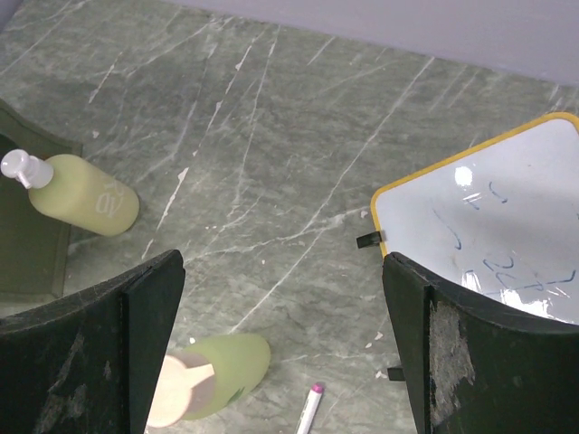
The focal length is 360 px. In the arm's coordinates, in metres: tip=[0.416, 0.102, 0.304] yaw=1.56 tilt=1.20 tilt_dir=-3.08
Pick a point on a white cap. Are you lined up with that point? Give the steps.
White cap: pixel (31, 171)
Going straight down, the gripper lands at: (337, 303)
Offset right in the image ≈ -0.298 m
Offset up in the image ≈ 0.122 m
Image right, in the arm's axes = (cos(yaw), sin(yaw)) = (cos(1.56), sin(1.56)) = (0.011, 1.000)
Image up, in the arm's axes = (-sin(yaw), cos(yaw)) = (-1.000, 0.011)
Move = offset right × image right + offset up × image up = -0.298 × (0.011, 1.000) + 0.122 × (-1.000, 0.011) = (-0.125, -0.297) m
Target = tip + move = (0.416, 0.102) + (-0.125, -0.297) = (0.291, -0.195) m
Distance to move = √((-0.125)² + (-0.297)²) = 0.322 m
Lined up (within 0.02 m)? 0.322 ≥ 0.02, so no
